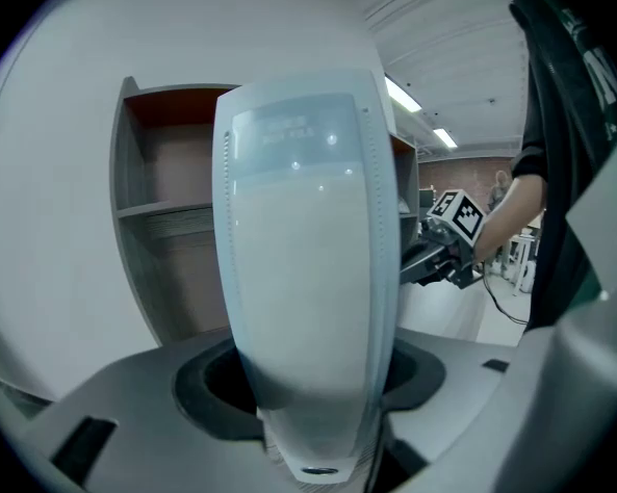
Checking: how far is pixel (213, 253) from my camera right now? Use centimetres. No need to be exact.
36
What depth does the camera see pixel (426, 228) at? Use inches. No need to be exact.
10
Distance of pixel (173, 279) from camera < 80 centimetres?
Yes.
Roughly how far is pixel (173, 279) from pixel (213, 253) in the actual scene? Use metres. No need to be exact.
0.12
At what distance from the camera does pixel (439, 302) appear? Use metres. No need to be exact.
0.48
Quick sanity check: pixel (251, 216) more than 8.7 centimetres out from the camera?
No.
